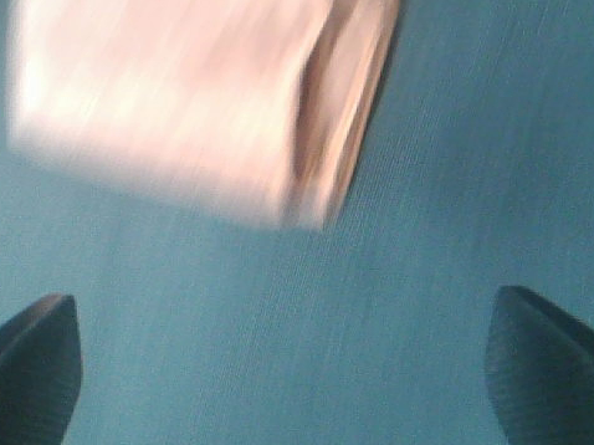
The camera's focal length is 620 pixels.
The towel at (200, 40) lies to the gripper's left.
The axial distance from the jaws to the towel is 0.19 m.
